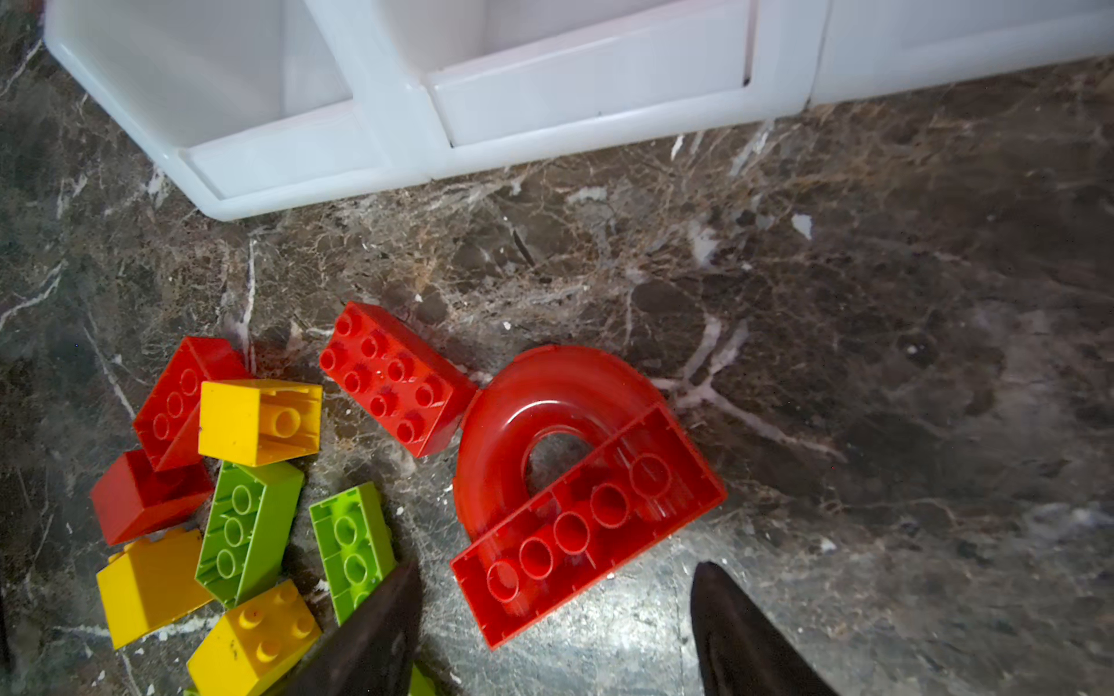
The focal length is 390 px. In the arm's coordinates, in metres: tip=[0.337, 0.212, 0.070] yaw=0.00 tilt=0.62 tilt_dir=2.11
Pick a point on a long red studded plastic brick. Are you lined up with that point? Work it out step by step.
Long red studded plastic brick: pixel (644, 484)
Spot straight below the gripper: (588, 534)
Error right in the image ~ 0.018 m
Error up in the image ~ 0.015 m
Image right, in the arm's axes = (cos(yaw), sin(yaw)) = (cos(0.00), sin(0.00)) = (1.000, 0.000)
Image up, in the arm's axes = (-sin(yaw), cos(yaw)) = (0.000, 1.000)
Move = error right * image right + error up * image up = 0.018 * (1.000, 0.000) + 0.015 * (0.000, 1.000) = (0.018, 0.015) m
Goal = tip + move = (0.337, 0.212) + (0.018, 0.015) = (0.355, 0.227) m
Distance to move = sqrt(0.018**2 + 0.015**2) = 0.023 m
Lined up (within 0.02 m)? 0.023 >= 0.02, so no
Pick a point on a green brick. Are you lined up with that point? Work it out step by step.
Green brick: pixel (257, 491)
Spot straight below the gripper: (588, 534)
Error right in the image ~ -0.163 m
Error up in the image ~ -0.004 m
Image right, in the arm's axes = (cos(yaw), sin(yaw)) = (cos(0.00), sin(0.00)) = (1.000, 0.000)
Image up, in the arm's axes = (-sin(yaw), cos(yaw)) = (0.000, 1.000)
Move = error right * image right + error up * image up = -0.163 * (1.000, 0.000) + (-0.004) * (0.000, 1.000) = (-0.163, -0.004) m
Goal = tip + move = (0.337, 0.212) + (-0.163, -0.004) = (0.174, 0.208) m
Distance to move = sqrt((-0.163)**2 + (-0.004)**2) = 0.163 m
Lined up (within 0.02 m)? 0.163 >= 0.02, so no
